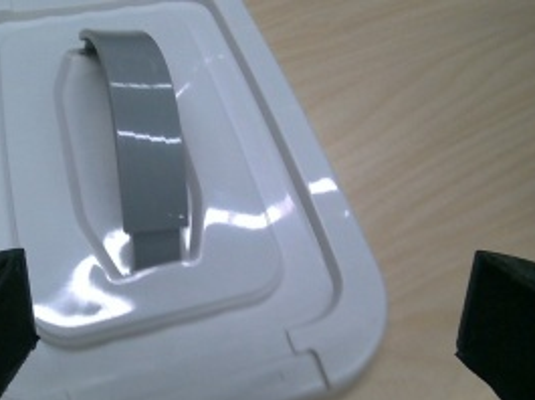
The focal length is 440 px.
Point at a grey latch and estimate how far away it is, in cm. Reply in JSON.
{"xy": [150, 154], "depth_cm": 15.7}
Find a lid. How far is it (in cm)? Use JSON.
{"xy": [194, 338], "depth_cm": 16.0}
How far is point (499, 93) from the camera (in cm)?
24.0
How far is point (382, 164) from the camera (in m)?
0.21
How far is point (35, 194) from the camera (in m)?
0.18
